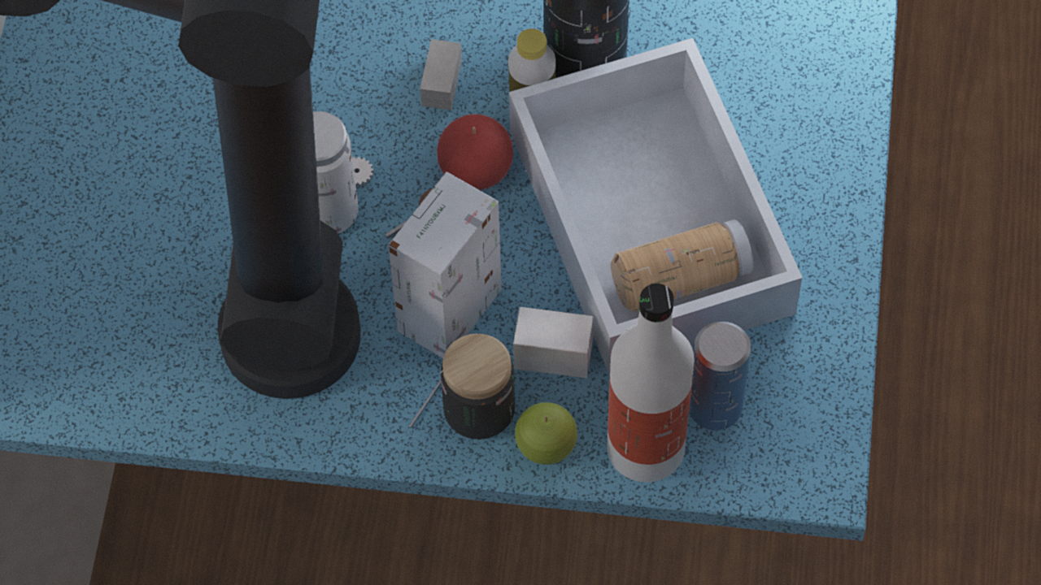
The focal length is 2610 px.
Q1. Please compare the box at (x=553, y=342) and the point at (x=912, y=362) and say which is nearer to the camera. Tell me briefly.
A1. Pretty sure it's the box at (x=553, y=342).

Q2. Using depth, how far is the jar at (x=683, y=262) from the bottle at (x=650, y=392)? Answer in cm. Tell me briefly.
A2. Best guess: 25 cm.

Q3. Give the depth of the bottle at (x=650, y=392) relative to the camera. Answer in cm. Tell me briefly.
A3. 236 cm.

Q4. Give me the depth of the point at (x=751, y=138). Answer in cm. Tell me briefly.
A4. It's about 271 cm away.

Q5. The box at (x=553, y=342) to the point at (x=398, y=225), how far? Answer in cm. Tell me briefly.
A5. Approximately 23 cm.

Q6. Where along the depth axis is the jar at (x=683, y=262), counting from the camera? Answer in cm. Tell me briefly.
A6. Estimated at 257 cm.

Q7. Say the depth of the point at (x=343, y=176). Answer in cm. Tell me briefly.
A7. 258 cm, roughly.

Q8. Now find how far the point at (x=912, y=362) is from the point at (x=401, y=267). Answer in cm. Tell me briefly.
A8. 133 cm

